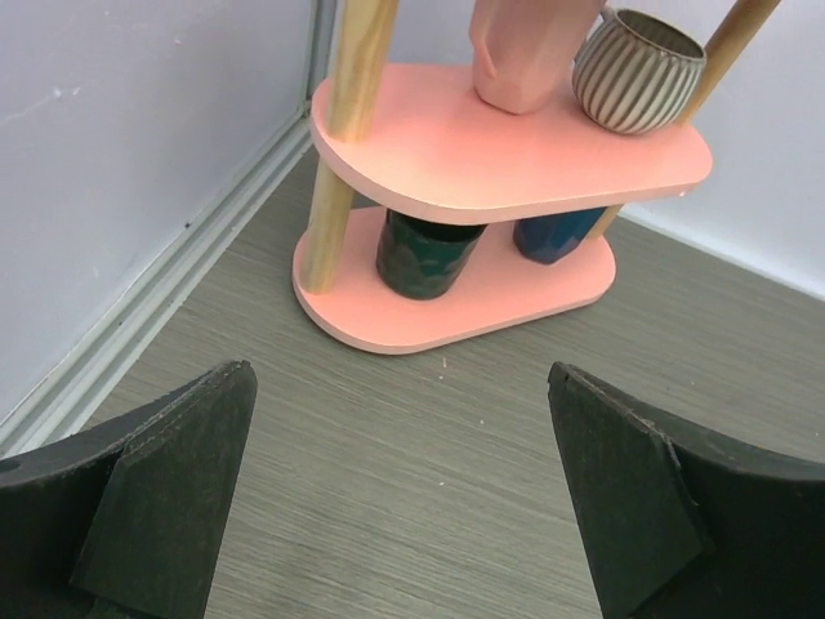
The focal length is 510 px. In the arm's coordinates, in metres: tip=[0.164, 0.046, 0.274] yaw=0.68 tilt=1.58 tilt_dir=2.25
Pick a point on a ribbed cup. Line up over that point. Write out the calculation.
Ribbed cup: at (640, 67)
Spot straight below the gripper: (308, 578)
Offset right in the picture ~ 0.193 m
Offset up in the picture ~ 0.321 m
Picture right, in the arm's axes = (cos(yaw), sin(yaw)) = (cos(0.68), sin(0.68)) = (0.778, 0.629)
Picture up, in the arm's axes = (-sin(yaw), cos(yaw)) = (-0.629, 0.778)
Move = offset right * picture right + offset up * picture up = 0.193 * (0.778, 0.629) + 0.321 * (-0.629, 0.778) = (-0.052, 0.371) m
Goal = tip + move = (0.164, 0.046) + (-0.052, 0.371) = (0.112, 0.417) m
Distance to move = sqrt((-0.052)**2 + 0.371**2) = 0.375 m
Lined up before the move (within 0.02 m)? 0.375 >= 0.02, so no
